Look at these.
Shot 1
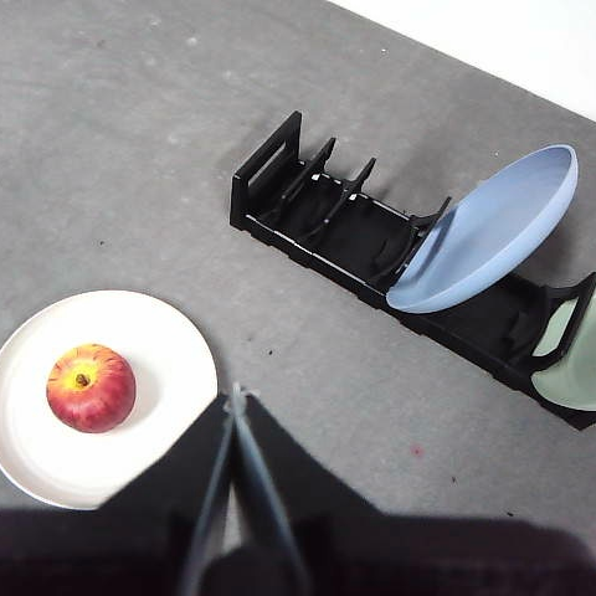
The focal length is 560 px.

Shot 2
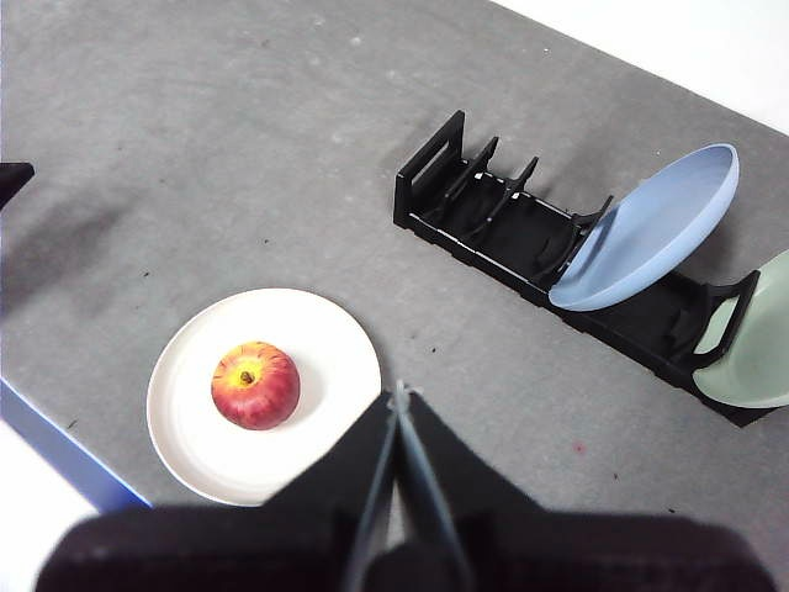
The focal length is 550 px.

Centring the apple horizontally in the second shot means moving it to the right.
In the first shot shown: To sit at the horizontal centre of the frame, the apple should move right.
